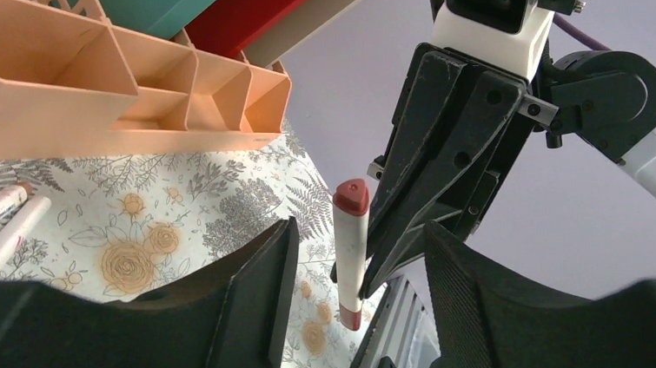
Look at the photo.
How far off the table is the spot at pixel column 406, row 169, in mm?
237 millimeters
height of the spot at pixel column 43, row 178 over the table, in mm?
0 millimeters
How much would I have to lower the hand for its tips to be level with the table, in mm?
221 millimeters
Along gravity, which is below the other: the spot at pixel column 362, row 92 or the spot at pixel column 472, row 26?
The spot at pixel column 362, row 92
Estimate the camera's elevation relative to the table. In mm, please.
285 millimeters
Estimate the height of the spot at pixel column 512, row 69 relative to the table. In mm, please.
305 millimeters
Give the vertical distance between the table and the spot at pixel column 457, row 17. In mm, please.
294 millimeters
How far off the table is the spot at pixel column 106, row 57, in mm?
77 millimeters
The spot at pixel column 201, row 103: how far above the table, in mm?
25 millimeters
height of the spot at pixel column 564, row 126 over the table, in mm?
321 millimeters
